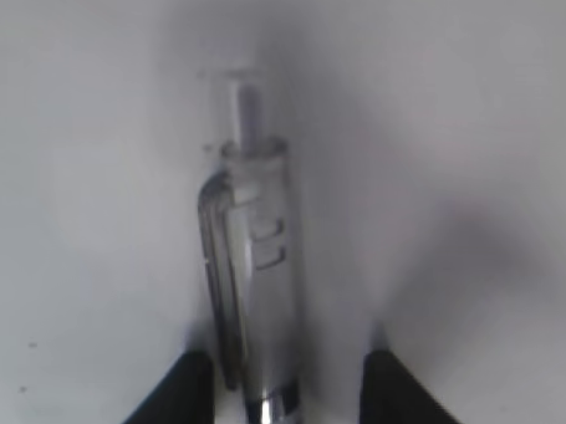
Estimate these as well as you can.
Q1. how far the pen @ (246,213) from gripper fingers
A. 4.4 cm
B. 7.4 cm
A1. A.

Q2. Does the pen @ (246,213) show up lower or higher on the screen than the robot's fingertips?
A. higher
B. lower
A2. A.

